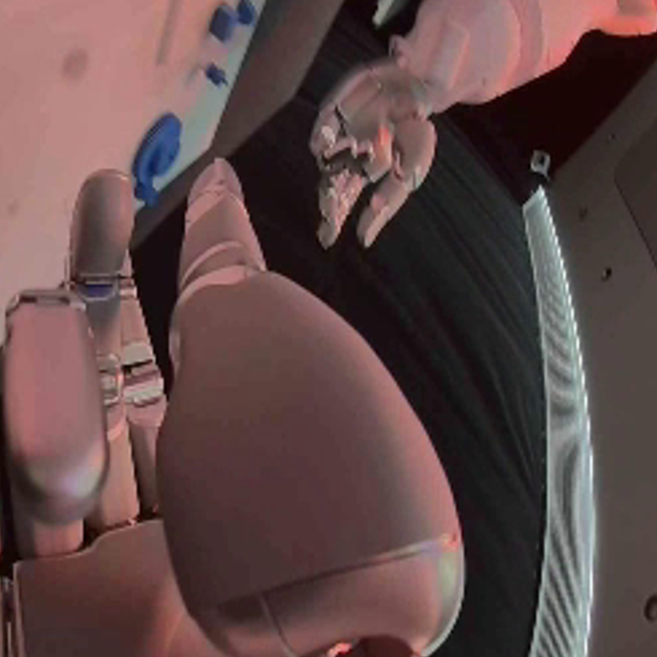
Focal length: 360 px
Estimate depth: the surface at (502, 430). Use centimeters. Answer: 139.7
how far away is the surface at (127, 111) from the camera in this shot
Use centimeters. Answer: 21.0
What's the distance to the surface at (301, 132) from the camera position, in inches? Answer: 49.3
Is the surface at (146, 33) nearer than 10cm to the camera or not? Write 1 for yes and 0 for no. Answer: 0
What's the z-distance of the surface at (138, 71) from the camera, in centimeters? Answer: 19.2
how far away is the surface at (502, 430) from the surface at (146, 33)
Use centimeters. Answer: 153.5
